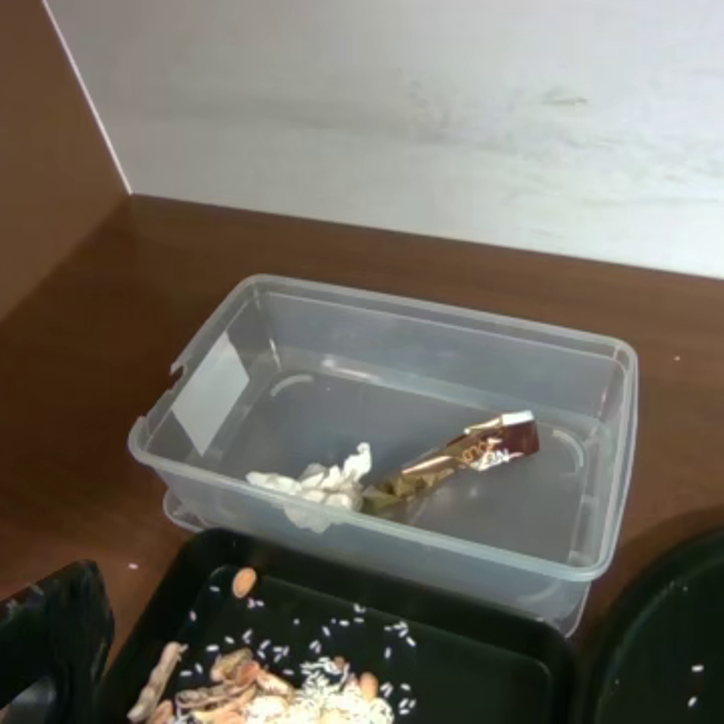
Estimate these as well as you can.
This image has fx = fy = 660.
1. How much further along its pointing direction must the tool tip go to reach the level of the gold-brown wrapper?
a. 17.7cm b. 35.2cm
b. 35.2cm
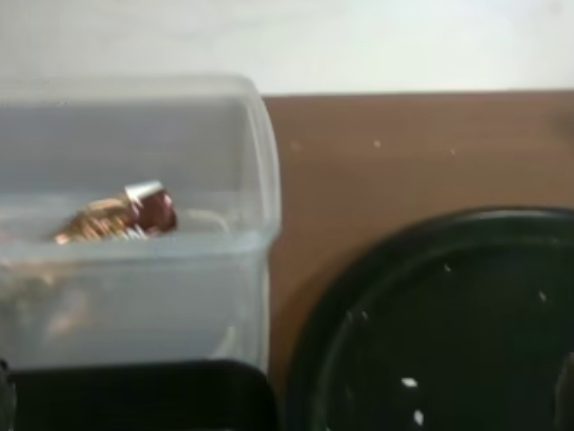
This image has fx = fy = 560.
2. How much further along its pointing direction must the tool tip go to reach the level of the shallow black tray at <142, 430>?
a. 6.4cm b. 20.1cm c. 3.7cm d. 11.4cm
d. 11.4cm
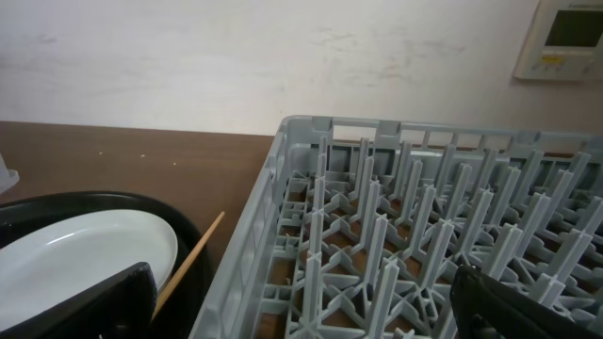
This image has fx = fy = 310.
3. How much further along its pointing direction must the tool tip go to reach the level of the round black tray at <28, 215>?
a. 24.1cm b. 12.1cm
a. 24.1cm
